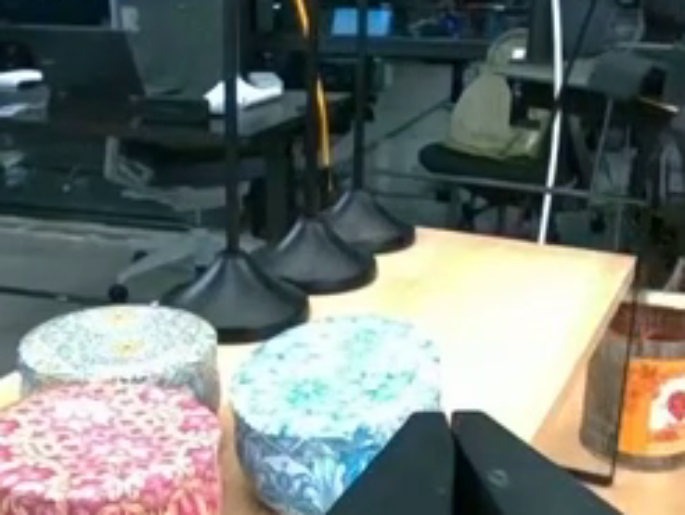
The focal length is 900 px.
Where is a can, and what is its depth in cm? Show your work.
Pixel: (650, 357)
Opposite edges: (634, 465), (659, 294)
Span in the image = √((659 - 634)² + (465 - 294)²) = 173 px
Physical span ≈ 11.2 cm
Distance = focal length × physical span / span in the image = 900 × 11.2 / 173 = 58.3 cm
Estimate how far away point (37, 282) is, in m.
3.24
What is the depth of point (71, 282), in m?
3.25
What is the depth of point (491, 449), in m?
0.09
